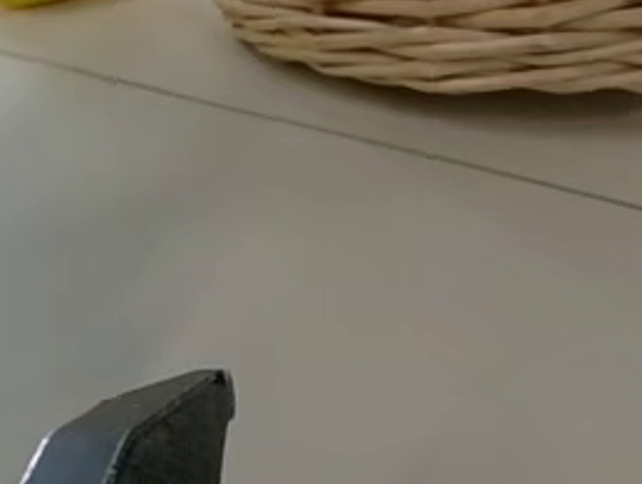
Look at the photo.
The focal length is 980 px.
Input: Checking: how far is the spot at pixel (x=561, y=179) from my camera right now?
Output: 276mm
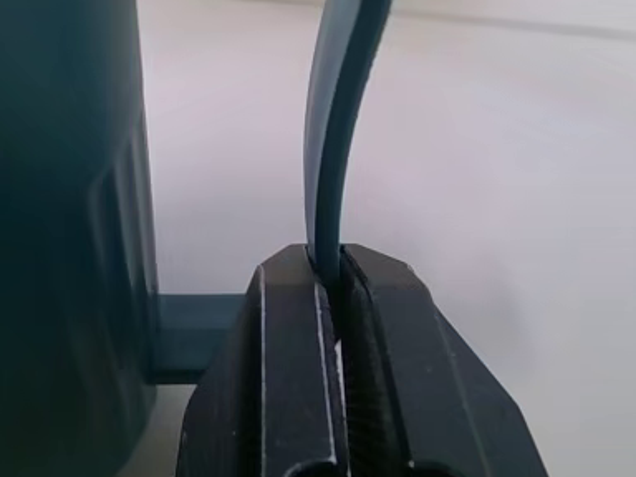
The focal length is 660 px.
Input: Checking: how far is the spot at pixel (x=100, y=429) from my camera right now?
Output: 84mm
